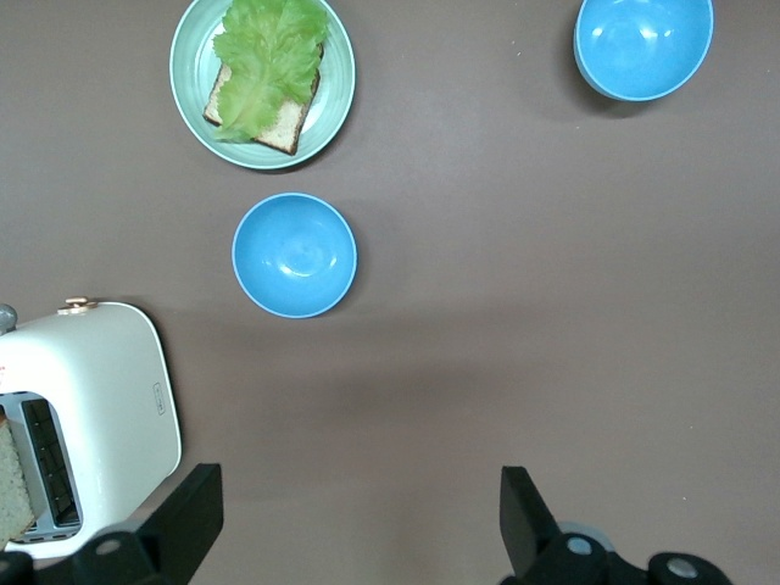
planar fingertip move to the blue bowl at (294, 244) ... 10.6 centimeters left; 9.0 centimeters up
TCP lateral offset to the toaster at (88, 407) ... 27.3 centimeters left
